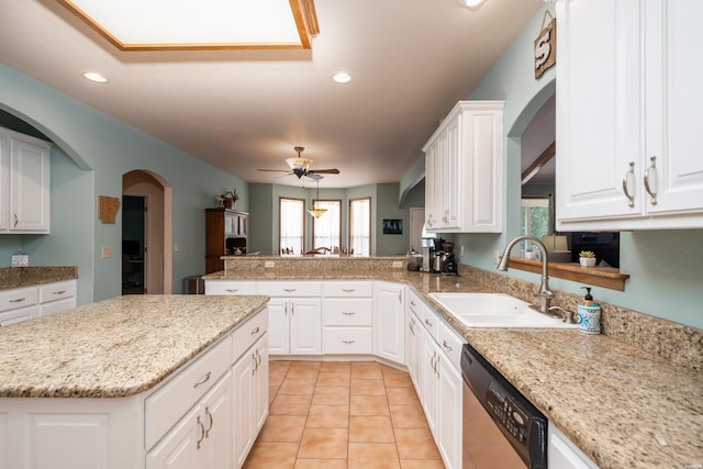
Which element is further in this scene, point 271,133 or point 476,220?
point 271,133

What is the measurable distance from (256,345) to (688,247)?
6.35ft

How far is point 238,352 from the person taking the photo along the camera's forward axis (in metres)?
1.69

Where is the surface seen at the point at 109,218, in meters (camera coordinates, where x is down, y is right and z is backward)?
(-0.18, -2.61, -3.71)

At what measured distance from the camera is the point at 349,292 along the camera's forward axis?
136 inches

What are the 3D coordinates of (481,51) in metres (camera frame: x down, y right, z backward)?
(-1.24, 0.88, -2.32)

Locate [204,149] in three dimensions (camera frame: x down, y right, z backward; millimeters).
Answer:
(-1261, -2186, -5133)

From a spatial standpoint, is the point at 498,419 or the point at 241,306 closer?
the point at 498,419

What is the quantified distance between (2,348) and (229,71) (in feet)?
7.25

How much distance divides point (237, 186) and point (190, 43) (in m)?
5.89

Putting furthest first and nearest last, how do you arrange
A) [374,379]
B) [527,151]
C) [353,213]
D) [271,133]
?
[353,213] > [527,151] > [271,133] > [374,379]

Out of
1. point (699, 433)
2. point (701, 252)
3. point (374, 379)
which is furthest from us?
point (374, 379)

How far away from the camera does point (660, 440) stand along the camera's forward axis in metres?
0.66

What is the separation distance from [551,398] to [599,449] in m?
0.19

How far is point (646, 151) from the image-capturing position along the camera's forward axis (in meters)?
0.83

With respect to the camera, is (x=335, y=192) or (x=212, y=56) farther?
(x=335, y=192)

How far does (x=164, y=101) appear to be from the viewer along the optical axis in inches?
127

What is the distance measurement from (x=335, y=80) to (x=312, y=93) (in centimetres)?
34

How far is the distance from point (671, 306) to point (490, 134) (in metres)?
1.57

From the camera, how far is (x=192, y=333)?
1385 millimetres

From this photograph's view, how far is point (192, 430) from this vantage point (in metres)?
1.19

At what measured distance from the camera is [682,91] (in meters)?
0.75

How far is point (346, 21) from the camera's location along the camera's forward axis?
2.01 meters
